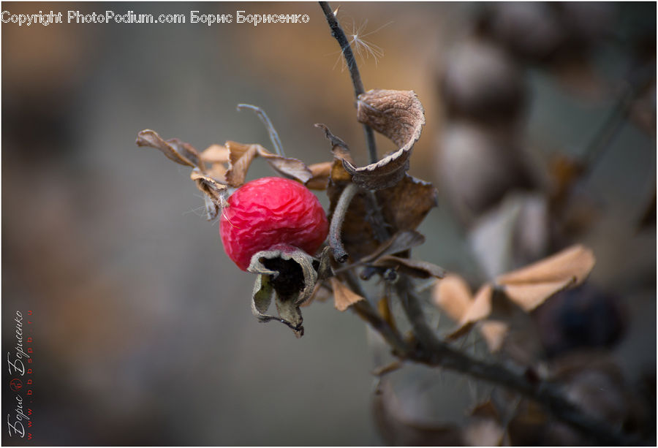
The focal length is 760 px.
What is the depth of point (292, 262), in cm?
9.7
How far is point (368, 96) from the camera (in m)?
0.10
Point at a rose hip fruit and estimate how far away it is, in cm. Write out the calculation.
Location: (270, 218)
Edges: (219, 229), (323, 210)
Apparent size = √((323 − 219)² + (229 − 210)²) = 106 px
Real size ≈ 1.3 cm
Depth = focal length × real size / apparent size = 760 × 1.3 / 106 = 9.3 cm
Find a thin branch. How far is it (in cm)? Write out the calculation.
Location: (501, 375)
Edges: (398, 294), (637, 443)
Apparent size = √((637 − 398)² + (443 − 294)²) = 282 px
Real size ≈ 4.5 cm
Depth = focal length × real size / apparent size = 760 × 4.5 / 282 = 12.1 cm
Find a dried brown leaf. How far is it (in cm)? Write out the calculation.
Location: (383, 202)
Edges: (316, 126), (414, 228)
Apparent size = √((414 − 316)² + (228 − 126)²) = 141 px
Real size ≈ 2.0 cm
Depth = focal length × real size / apparent size = 760 × 2.0 / 141 = 10.8 cm
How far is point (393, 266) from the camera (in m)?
0.10
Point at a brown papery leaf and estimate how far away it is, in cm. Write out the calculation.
Location: (547, 277)
Edges: (507, 294), (594, 256)
Apparent size = √((594 − 507)² + (294 − 256)²) = 95 px
Real size ≈ 1.6 cm
Depth = focal length × real size / apparent size = 760 × 1.6 / 95 = 12.8 cm
